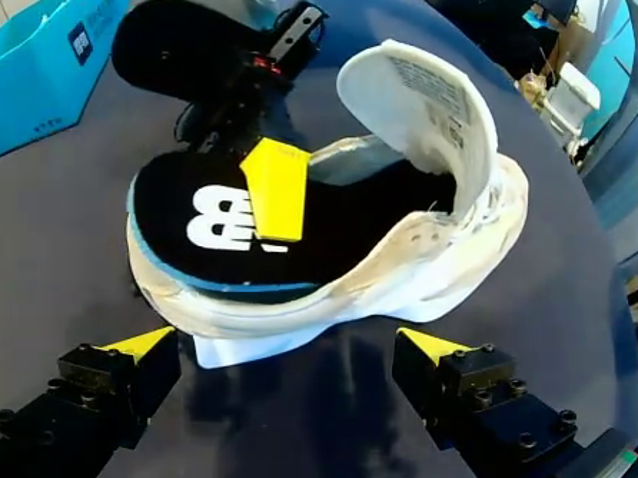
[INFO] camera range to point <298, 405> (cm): 17.7
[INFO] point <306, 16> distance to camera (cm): 12.1
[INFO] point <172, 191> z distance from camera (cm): 10.1
